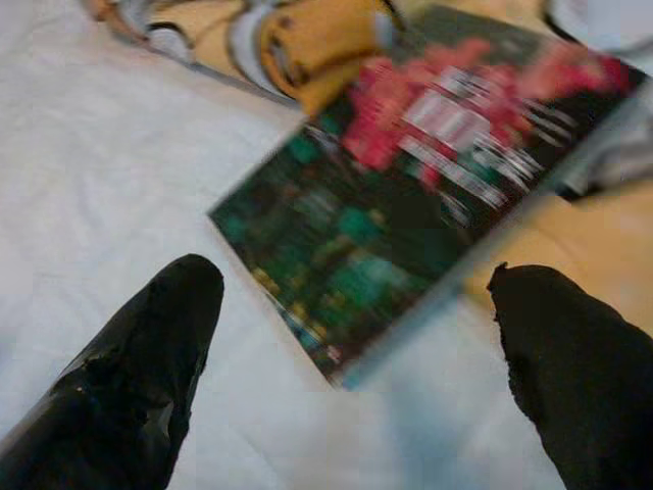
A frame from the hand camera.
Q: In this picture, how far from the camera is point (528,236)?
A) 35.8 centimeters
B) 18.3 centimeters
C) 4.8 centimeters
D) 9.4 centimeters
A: B
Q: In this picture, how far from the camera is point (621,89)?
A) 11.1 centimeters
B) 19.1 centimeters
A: B
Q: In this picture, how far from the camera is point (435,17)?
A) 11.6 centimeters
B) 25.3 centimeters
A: B
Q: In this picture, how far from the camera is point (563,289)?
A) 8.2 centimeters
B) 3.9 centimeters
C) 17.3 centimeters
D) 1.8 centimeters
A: A
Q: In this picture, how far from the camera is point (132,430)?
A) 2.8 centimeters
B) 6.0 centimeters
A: B
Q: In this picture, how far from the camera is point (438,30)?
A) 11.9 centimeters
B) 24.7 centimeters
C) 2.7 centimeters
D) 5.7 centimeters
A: B
